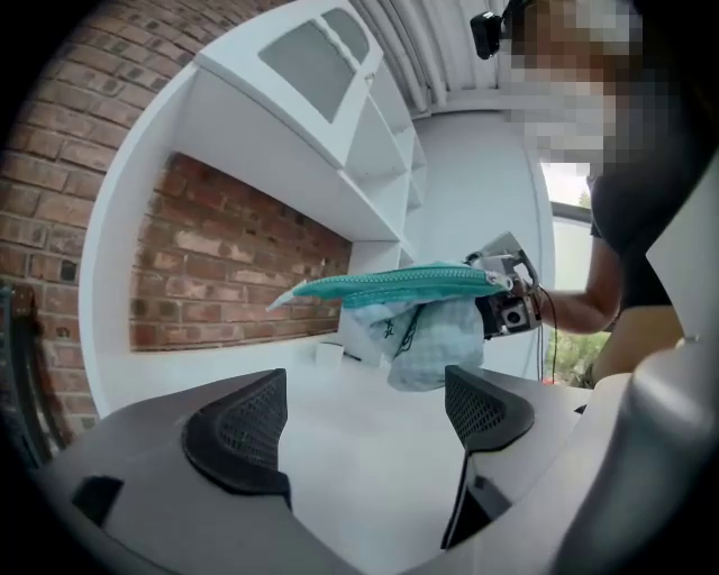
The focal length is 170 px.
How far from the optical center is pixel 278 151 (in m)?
0.243

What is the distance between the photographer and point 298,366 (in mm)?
514

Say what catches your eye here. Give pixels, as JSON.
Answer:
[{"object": "pouch", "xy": [433, 325]}]

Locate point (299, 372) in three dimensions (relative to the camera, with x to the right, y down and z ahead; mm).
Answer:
(-204, 269, 481)

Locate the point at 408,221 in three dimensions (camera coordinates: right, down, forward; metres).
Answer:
(0.253, -0.376, 0.939)

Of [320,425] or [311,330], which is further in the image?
[311,330]

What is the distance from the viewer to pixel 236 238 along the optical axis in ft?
1.351

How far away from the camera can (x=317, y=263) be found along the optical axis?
2.342 feet

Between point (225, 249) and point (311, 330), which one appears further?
point (311, 330)

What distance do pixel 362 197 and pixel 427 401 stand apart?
588mm

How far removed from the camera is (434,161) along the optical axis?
103.3 centimetres

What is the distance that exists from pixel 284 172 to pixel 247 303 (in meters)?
0.391

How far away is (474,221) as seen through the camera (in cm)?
86.3

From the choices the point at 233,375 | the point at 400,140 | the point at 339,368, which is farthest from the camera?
the point at 400,140

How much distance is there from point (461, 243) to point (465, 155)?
2.409 ft

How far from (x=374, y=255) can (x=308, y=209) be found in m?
0.323

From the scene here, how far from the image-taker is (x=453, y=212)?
91.3cm

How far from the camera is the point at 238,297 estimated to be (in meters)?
0.441
